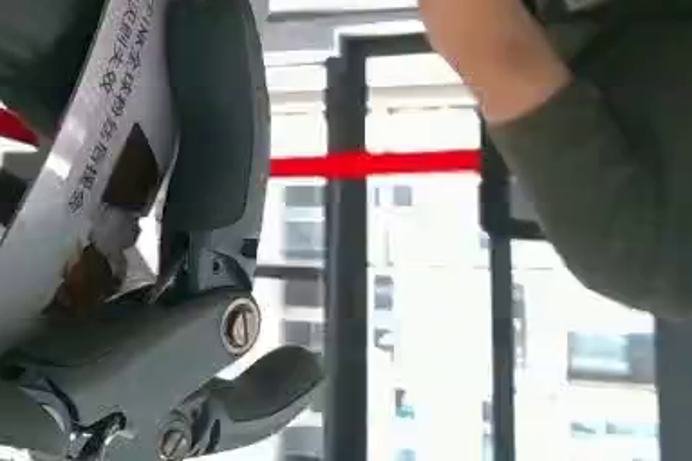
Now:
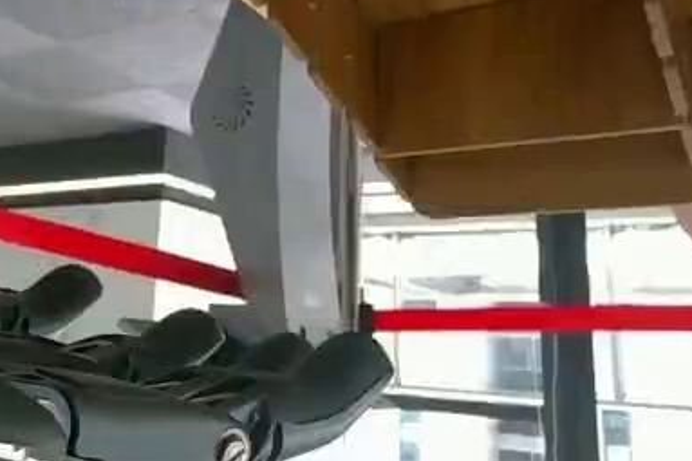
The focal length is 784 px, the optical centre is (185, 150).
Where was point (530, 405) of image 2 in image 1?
[311, 267]
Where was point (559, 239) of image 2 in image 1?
[343, 122]
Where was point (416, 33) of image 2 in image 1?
out of view
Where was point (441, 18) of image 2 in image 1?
out of view
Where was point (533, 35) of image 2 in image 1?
out of view
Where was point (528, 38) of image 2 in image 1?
out of view
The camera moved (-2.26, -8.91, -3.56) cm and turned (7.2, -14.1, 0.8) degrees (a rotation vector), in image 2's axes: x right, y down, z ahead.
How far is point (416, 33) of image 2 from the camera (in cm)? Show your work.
In image 1: out of view, so can't triangulate
Depth ~ 28.6 cm
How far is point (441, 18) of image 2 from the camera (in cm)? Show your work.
In image 1: out of view, so can't triangulate
Depth ~ 28.1 cm
